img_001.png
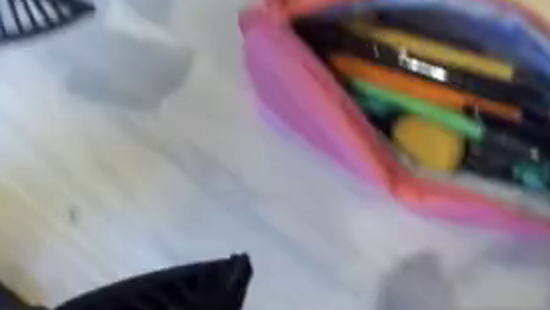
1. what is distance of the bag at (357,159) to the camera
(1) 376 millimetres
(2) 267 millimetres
1
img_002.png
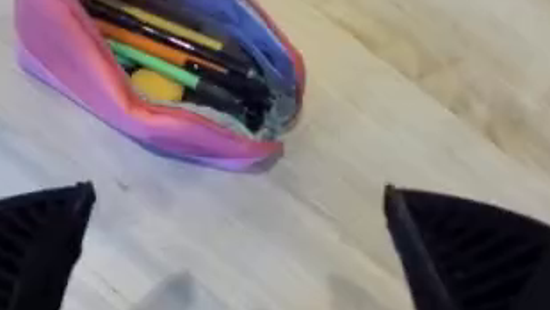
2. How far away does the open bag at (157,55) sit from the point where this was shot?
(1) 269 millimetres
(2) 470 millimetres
2
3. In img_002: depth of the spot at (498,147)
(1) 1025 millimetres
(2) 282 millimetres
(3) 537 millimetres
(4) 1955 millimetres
3
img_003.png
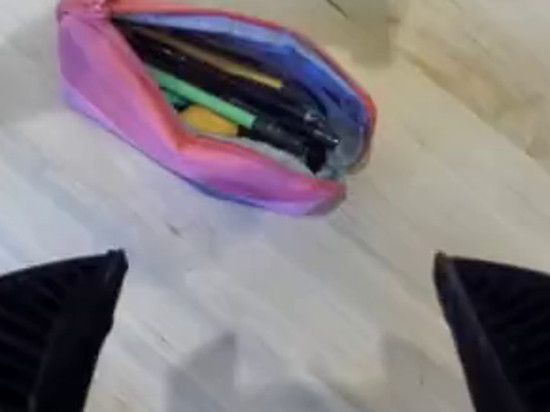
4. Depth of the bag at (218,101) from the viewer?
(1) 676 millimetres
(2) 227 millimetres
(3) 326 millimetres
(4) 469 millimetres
4
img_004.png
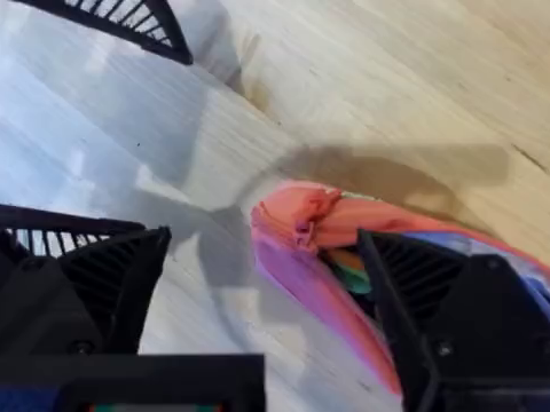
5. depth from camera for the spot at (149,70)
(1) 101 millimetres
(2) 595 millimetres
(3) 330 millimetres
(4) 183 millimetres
3
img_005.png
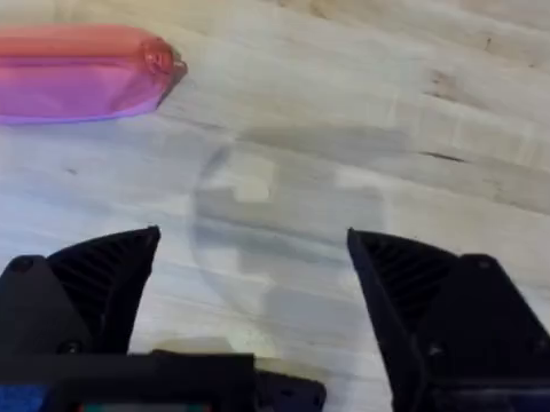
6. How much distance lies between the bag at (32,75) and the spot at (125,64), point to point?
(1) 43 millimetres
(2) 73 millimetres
2
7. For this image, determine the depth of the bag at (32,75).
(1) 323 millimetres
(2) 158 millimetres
1
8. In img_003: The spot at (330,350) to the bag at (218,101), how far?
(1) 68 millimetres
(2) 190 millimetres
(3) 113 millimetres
2
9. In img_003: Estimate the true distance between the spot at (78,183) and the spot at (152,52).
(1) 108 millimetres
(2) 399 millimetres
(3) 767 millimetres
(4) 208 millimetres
1
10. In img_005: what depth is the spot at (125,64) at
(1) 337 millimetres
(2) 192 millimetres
1
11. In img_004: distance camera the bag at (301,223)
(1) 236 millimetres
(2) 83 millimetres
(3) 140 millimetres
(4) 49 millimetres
1
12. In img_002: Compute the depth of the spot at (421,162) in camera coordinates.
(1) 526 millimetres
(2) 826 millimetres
1
